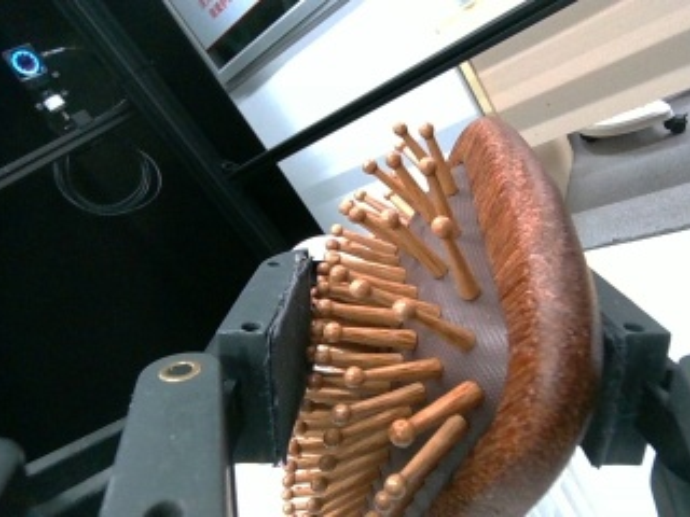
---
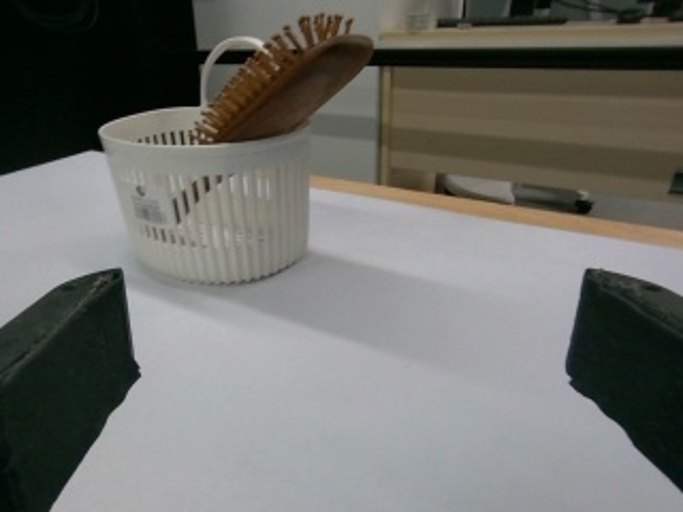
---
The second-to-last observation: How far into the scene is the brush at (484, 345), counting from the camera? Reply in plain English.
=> It's about 0.09 m away.
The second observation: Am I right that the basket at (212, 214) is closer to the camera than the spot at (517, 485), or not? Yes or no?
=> No
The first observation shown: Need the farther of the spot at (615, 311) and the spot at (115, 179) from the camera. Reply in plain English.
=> That would be the spot at (115, 179).
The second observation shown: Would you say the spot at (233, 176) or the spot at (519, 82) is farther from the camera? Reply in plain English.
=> The spot at (519, 82).
